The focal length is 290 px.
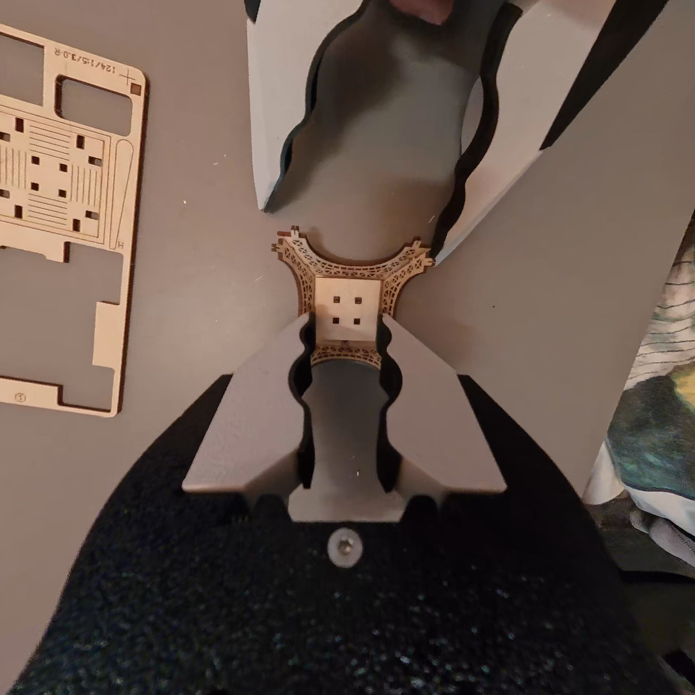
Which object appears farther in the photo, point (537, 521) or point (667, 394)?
point (667, 394)

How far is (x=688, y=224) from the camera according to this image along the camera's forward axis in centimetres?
17.7

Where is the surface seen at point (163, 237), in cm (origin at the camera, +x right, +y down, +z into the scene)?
(-9.2, -5.5, 14.5)

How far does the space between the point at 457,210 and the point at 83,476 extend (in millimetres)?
242

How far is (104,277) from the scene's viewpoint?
146 mm

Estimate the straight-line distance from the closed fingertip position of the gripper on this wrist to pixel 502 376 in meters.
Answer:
0.109

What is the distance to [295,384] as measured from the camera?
0.093 metres

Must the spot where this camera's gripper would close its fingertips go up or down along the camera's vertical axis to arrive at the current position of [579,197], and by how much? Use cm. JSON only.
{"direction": "up", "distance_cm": 7.1}

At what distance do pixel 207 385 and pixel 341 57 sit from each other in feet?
0.582

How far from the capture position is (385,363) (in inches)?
4.24

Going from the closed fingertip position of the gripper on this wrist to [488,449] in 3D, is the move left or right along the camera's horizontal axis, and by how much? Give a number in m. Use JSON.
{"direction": "right", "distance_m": 0.035}

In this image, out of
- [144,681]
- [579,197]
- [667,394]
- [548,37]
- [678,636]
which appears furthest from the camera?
[678,636]

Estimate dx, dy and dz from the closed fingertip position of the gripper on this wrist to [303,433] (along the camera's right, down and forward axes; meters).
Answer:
(-0.011, 0.037, -0.078)

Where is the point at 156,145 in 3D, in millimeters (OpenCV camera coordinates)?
(-89, -95, 137)

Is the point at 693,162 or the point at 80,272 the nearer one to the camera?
the point at 80,272

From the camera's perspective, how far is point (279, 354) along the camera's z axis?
105 mm

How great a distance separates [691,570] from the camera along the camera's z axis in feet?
2.272

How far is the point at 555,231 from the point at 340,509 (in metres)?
0.216

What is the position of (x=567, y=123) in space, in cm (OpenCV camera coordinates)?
(7.5, -7.6, 9.9)

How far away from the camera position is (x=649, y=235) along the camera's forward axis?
17.6cm

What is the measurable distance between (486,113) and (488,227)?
0.067 m

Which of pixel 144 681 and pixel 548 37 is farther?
pixel 548 37

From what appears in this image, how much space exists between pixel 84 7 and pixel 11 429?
0.202 m

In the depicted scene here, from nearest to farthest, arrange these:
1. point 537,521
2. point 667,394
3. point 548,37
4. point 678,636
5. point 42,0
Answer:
point 537,521 < point 548,37 < point 42,0 < point 667,394 < point 678,636

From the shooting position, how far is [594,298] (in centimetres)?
18.1

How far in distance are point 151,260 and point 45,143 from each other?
0.200ft

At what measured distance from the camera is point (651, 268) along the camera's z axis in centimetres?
18.1
